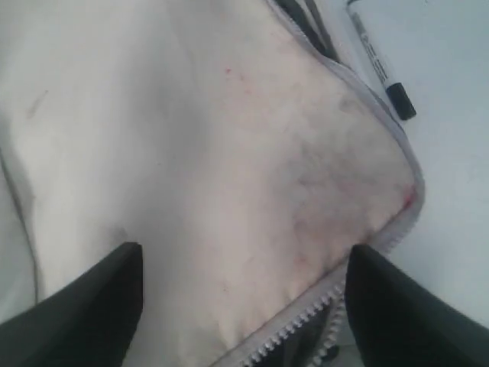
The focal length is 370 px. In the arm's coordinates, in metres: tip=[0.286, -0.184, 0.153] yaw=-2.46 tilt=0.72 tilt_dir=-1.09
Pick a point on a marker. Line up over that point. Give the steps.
Marker: pixel (378, 64)
Going straight down, the gripper lands at: (206, 286)
Gap right in the picture ≈ 0.143 m
Gap up in the picture ≈ 0.189 m
Picture right, in the arm's axes = (cos(yaw), sin(yaw)) = (cos(-2.46), sin(-2.46)) = (-0.777, -0.630)
Picture up, in the arm's axes = (-sin(yaw), cos(yaw)) = (0.630, -0.777)
Move = gap right × picture right + gap up × picture up = 0.143 × (-0.777, -0.630) + 0.189 × (0.630, -0.777) = (0.008, -0.237) m
Target = tip + move = (0.286, -0.184) + (0.008, -0.237) = (0.294, -0.421) m
Distance to move = √(0.008² + (-0.237)²) = 0.237 m
Lined up already (within 0.02 m)? 0.237 ≥ 0.02, so no
